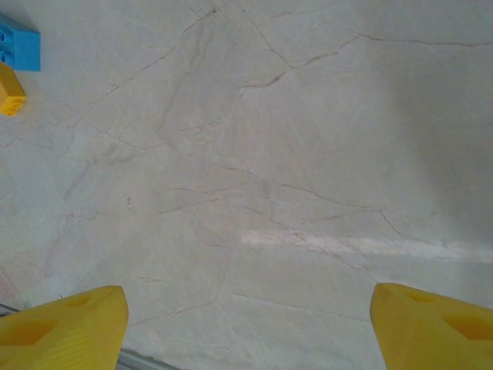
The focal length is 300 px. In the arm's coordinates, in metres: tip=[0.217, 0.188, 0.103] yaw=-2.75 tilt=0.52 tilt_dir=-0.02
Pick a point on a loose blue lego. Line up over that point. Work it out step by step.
Loose blue lego: at (19, 46)
Where the gripper would land: (323, 209)
Error right in the picture ≈ -0.240 m
Error up in the picture ≈ 0.107 m
Picture right, in the arm's axes = (cos(yaw), sin(yaw)) = (cos(-2.75), sin(-2.75)) = (-0.924, -0.382)
Picture up, in the arm's axes = (-sin(yaw), cos(yaw)) = (0.382, -0.924)
Move = error right × picture right + error up × picture up = -0.240 × (-0.924, -0.382) + 0.107 × (0.382, -0.924) = (0.263, -0.007) m
Goal = tip + move = (0.217, 0.188) + (0.263, -0.007) = (0.480, 0.181) m
Length of the move = √(0.263² + (-0.007)²) = 0.263 m
Lined up to begin with (within 0.02 m)? 0.263 ≥ 0.02, so no
